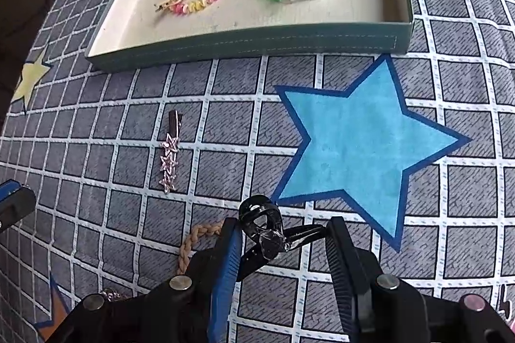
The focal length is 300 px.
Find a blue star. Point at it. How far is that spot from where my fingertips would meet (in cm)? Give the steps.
Where the fingertips would meet: pixel (284, 234), depth: about 12.9 cm
Blue star: pixel (361, 148), depth: about 18.8 cm
Ahead = object depth - fingertip depth = 18.8 - 12.9 = 5.9 cm
Right of the fingertips: about 5.0 cm
Down from the fingertips: about -3.9 cm
Total distance = sqrt(ahead^2 + right^2 + down^2) = sqrt(5.9^2 + 5.0^2 + (-3.9)^2) = 8.7 cm
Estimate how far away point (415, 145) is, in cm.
17.9
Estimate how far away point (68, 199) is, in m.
0.237
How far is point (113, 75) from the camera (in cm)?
26.4
